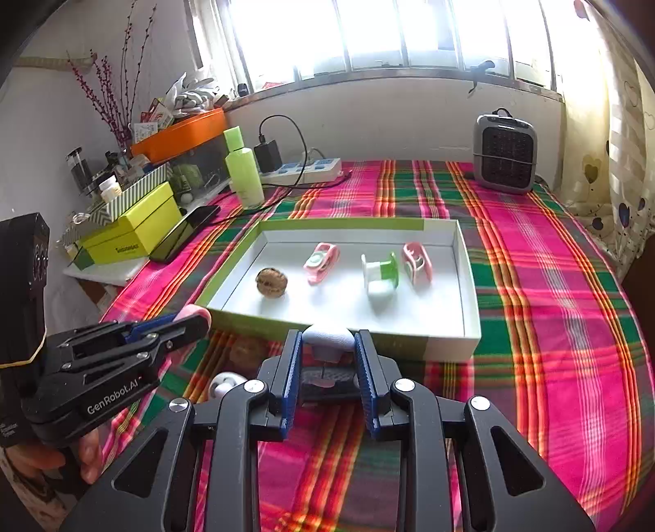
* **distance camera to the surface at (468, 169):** 43cm.
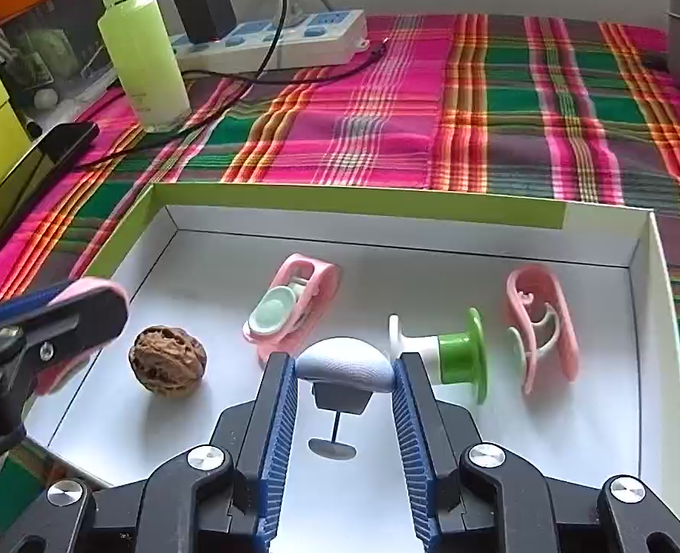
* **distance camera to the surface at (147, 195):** 23cm.
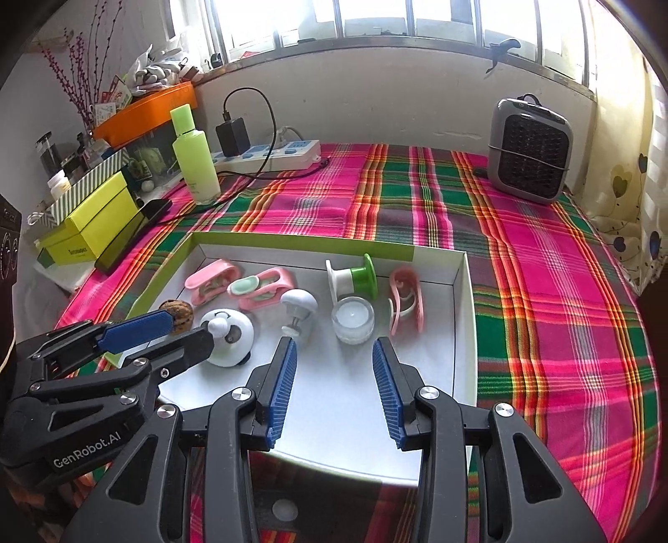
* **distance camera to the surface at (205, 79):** 43cm.
